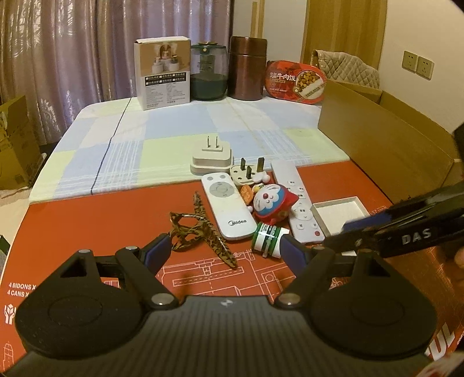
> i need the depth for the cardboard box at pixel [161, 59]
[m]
I'd estimate 0.45 m.
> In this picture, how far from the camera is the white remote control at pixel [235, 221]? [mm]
Looks like 236 mm.
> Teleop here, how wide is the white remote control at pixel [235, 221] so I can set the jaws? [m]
roughly 0.04 m
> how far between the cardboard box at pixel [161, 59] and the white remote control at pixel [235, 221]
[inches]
About 17 in apart.
